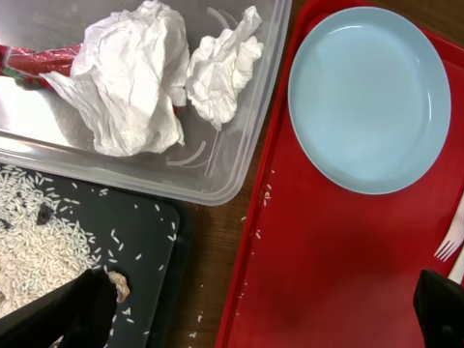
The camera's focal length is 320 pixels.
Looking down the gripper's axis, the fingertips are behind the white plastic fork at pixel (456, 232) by 21.7 cm.
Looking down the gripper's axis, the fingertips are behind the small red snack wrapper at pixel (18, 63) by 16.6 cm.
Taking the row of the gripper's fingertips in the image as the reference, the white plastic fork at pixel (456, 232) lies above it.
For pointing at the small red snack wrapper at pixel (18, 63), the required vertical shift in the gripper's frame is up.
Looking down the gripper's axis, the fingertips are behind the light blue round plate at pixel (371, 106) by 25.6 cm.
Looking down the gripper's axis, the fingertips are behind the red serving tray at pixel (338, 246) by 18.6 cm.
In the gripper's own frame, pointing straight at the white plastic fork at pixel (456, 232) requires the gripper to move down.
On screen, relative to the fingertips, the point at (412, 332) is lower.
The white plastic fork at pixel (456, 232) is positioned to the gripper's right.
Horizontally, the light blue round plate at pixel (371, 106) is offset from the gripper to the right.
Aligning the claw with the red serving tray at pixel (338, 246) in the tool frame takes 7.6 cm right and 13.6 cm down.
